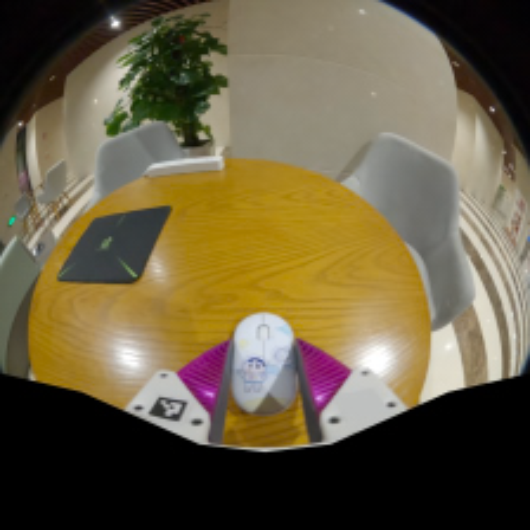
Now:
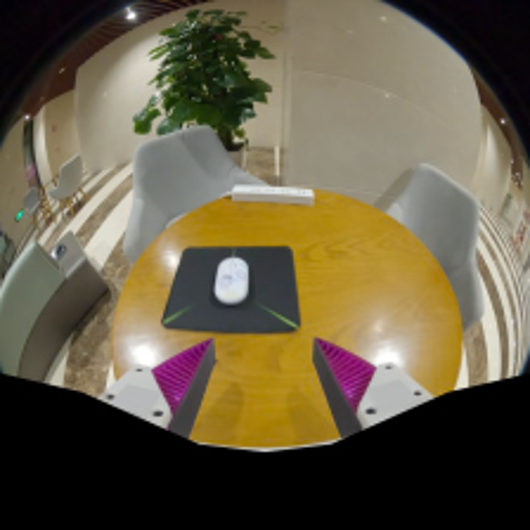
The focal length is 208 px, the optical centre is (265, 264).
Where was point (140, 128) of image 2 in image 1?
[111, 131]
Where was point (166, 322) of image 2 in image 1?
[59, 277]
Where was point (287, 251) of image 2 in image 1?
[167, 210]
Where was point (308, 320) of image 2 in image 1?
[151, 271]
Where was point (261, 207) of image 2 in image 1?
[169, 178]
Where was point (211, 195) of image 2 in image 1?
hidden
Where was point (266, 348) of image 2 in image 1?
[105, 297]
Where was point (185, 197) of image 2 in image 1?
hidden
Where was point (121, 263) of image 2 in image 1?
hidden
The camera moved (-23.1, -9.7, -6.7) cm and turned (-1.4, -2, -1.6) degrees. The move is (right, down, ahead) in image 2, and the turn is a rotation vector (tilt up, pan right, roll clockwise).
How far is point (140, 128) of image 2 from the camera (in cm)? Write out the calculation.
In image 1: (111, 131)
Lens distortion: too large to triangulate
Estimated depth ≈ 113.5 cm
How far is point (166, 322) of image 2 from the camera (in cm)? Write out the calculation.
In image 1: (59, 277)
Lens distortion: too large to triangulate
Estimated depth ≈ 33.2 cm
